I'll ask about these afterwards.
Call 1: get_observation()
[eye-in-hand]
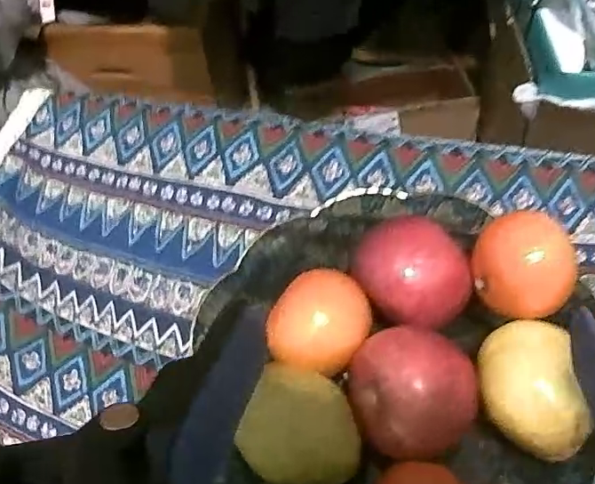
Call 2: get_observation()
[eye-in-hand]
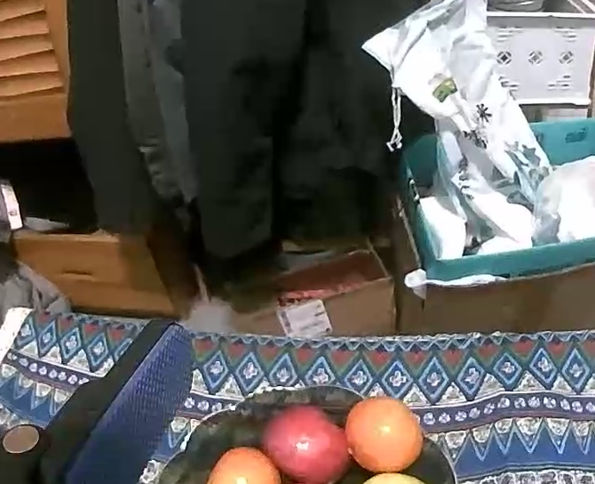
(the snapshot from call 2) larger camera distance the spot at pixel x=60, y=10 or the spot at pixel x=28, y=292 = The spot at pixel x=28, y=292
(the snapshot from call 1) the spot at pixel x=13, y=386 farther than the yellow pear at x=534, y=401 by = 10.2 cm
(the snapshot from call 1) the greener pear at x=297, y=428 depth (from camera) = 25.0 cm
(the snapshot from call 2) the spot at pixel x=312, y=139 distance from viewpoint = 76.0 cm
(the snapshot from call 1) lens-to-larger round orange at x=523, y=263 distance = 26.9 cm
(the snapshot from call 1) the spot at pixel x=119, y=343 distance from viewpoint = 36.4 cm
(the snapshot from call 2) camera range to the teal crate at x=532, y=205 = 67.9 cm
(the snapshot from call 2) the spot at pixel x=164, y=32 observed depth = 60.7 cm
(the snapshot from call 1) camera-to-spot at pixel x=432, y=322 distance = 30.2 cm
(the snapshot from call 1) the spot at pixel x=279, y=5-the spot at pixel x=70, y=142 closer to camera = The spot at pixel x=70, y=142
